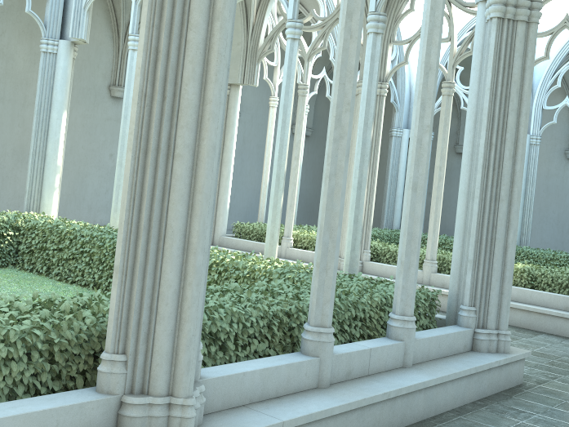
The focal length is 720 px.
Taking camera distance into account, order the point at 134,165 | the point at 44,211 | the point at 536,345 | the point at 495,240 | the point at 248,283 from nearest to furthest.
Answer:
the point at 134,165 < the point at 495,240 < the point at 248,283 < the point at 536,345 < the point at 44,211

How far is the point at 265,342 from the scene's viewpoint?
566 centimetres

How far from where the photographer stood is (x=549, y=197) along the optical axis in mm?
24603

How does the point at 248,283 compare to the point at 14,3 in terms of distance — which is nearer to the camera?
the point at 248,283

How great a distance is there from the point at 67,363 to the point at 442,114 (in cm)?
1026

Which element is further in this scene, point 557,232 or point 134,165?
point 557,232

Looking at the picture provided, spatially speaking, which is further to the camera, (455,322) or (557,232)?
(557,232)

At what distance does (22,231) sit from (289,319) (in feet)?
22.9

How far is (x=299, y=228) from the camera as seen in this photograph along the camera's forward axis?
17.5m

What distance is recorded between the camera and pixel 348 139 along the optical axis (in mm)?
5504

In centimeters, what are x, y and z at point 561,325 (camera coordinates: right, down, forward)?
(428, 172, 1152)

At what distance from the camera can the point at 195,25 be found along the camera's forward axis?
4001 mm

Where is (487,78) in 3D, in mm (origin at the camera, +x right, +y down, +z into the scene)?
(2117, -1406, 7573)

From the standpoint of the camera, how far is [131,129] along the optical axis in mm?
3991

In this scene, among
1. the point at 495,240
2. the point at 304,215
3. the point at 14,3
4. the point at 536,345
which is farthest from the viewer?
the point at 304,215

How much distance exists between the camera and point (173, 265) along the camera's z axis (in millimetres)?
4051

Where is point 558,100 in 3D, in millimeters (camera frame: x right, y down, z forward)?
(9193, -3789, 24513)

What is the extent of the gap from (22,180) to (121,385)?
14500 millimetres

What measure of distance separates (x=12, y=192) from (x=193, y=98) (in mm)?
14473

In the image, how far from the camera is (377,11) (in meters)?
8.73

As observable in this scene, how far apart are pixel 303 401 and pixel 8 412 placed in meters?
2.19

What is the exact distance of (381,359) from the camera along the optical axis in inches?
245

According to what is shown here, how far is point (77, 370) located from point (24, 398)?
679mm
